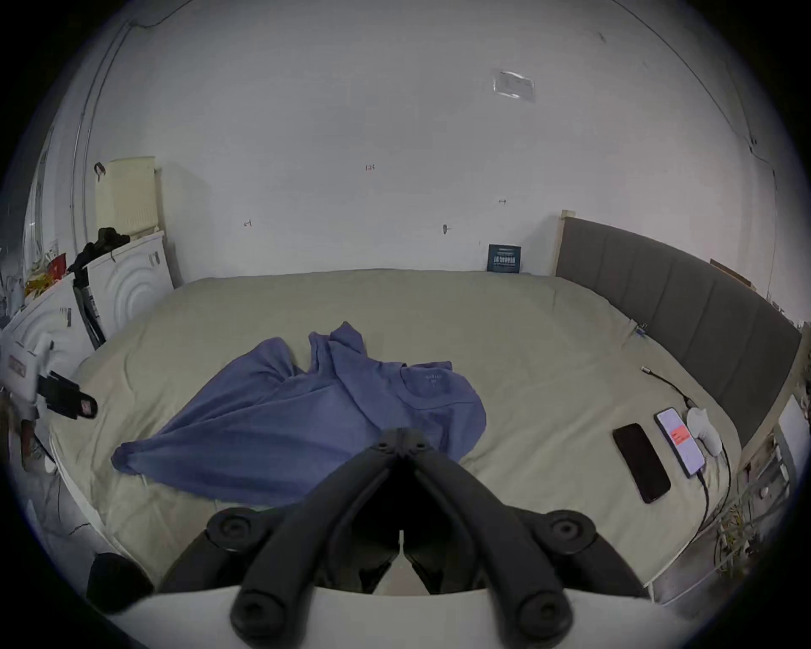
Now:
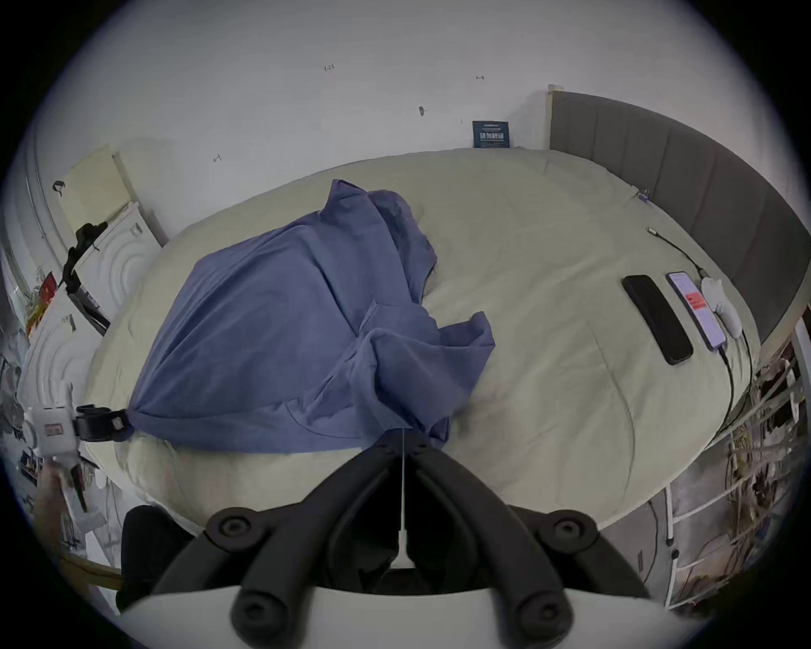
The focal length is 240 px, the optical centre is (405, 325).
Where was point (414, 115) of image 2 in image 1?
[436, 232]
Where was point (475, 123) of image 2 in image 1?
[491, 247]
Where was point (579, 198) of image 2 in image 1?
[582, 342]
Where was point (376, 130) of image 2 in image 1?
[400, 241]
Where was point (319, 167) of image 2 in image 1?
[341, 264]
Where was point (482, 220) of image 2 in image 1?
[495, 373]
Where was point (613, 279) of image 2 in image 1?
[606, 433]
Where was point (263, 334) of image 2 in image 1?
[286, 469]
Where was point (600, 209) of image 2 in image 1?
[600, 354]
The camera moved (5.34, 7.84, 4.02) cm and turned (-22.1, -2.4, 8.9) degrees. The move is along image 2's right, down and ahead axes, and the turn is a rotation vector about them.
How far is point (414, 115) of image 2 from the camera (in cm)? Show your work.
Same point in image 1: (436, 232)
Lens distortion: too large to triangulate
Depth by eye ~ 76.0 cm
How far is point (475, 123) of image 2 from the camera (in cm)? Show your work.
Same point in image 1: (491, 247)
Lens distortion: too large to triangulate
Depth by eye ~ 78.8 cm
